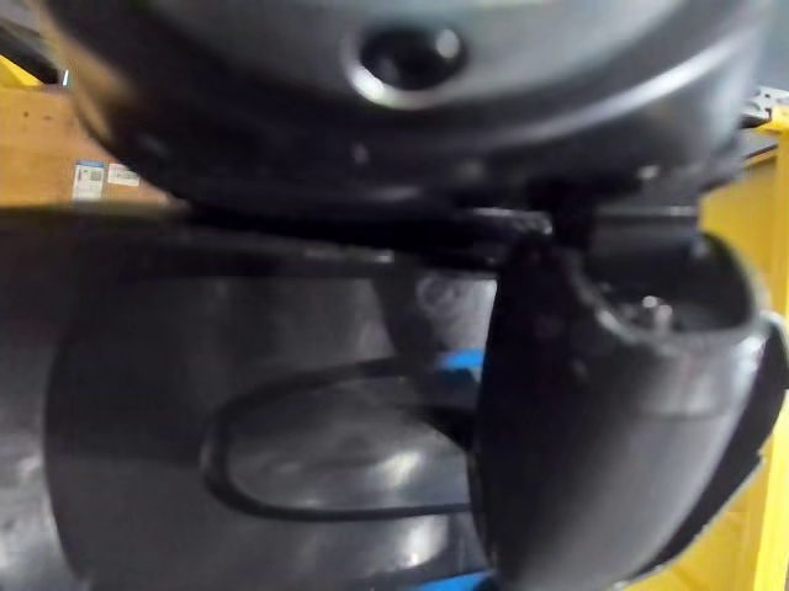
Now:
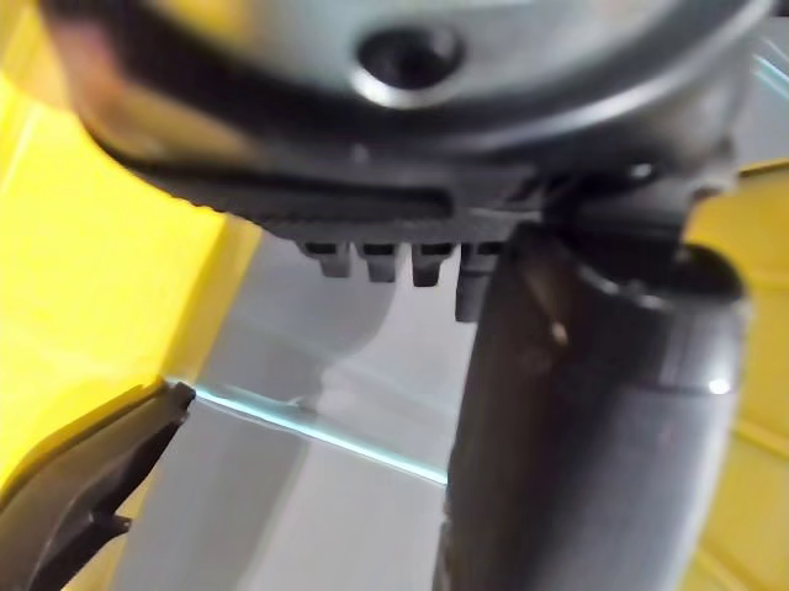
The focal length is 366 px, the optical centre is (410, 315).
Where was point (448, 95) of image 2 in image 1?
moved
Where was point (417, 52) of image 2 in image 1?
on the gripper
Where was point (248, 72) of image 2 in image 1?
on the gripper
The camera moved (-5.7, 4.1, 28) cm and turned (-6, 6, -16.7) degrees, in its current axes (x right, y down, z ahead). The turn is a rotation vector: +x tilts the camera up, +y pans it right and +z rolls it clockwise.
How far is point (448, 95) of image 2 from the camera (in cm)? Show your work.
In image 1: it moved, so can't triangulate
Depth ~ 4.6 cm
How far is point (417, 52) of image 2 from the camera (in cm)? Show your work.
In image 1: it moves with the camera, so can't triangulate
Depth ~ 4.4 cm
